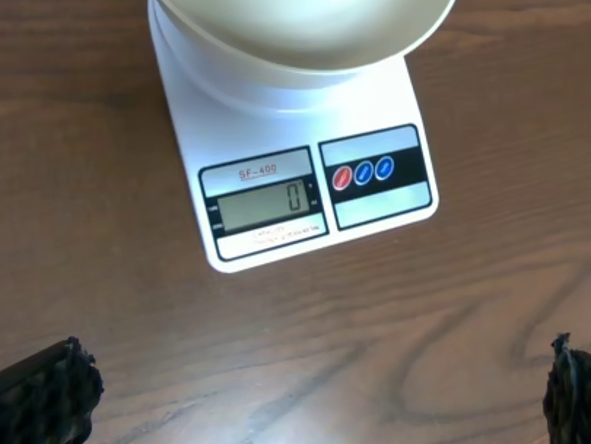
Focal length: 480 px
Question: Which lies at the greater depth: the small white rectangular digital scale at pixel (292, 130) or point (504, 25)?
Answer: I'd go with point (504, 25).

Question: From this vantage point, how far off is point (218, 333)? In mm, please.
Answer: Estimated at 285mm.

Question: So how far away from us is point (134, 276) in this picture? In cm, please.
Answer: About 28.0cm from the camera.

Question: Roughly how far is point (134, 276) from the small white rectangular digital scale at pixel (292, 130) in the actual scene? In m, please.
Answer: About 0.125m apart.

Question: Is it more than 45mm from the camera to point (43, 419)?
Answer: yes

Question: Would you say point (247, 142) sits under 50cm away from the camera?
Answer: yes

